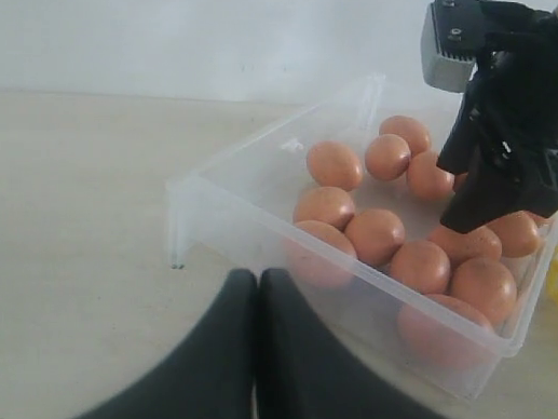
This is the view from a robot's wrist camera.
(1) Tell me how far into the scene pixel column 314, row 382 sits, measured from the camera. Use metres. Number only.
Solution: 0.072
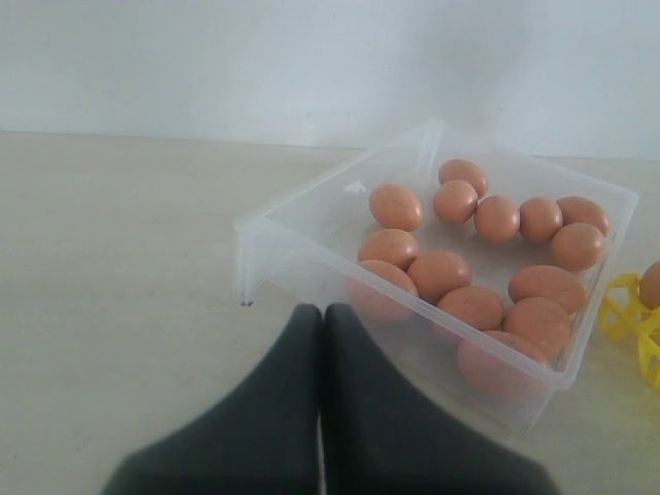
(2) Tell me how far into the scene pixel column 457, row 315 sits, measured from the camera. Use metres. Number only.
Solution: 0.329
